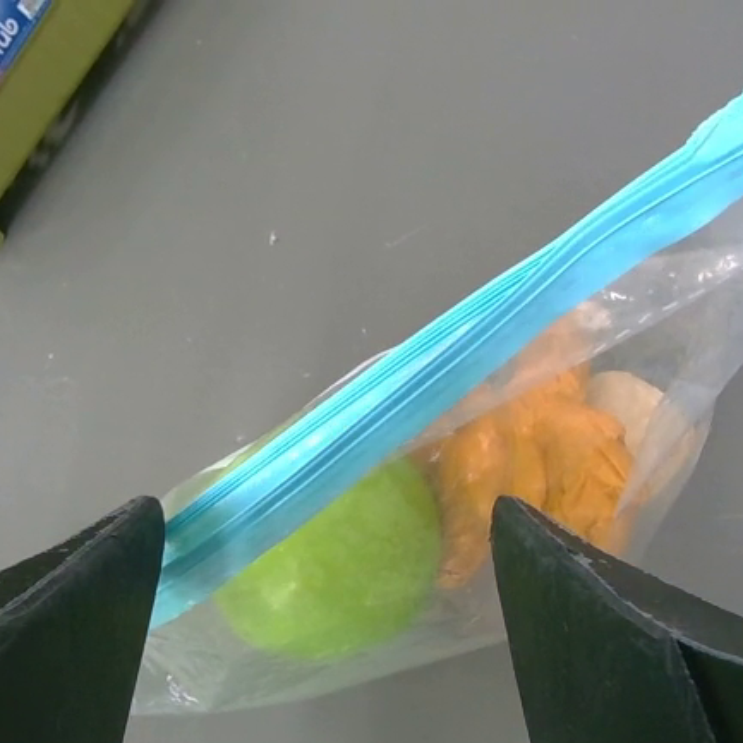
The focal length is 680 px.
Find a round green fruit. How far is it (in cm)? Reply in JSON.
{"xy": [349, 582], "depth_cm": 21.0}
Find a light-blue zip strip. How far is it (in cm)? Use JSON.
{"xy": [345, 438], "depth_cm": 14.2}
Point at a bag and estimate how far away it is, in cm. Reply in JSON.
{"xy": [326, 556], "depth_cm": 20.8}
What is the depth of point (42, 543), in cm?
36.8
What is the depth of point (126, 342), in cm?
37.5
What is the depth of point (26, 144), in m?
0.405
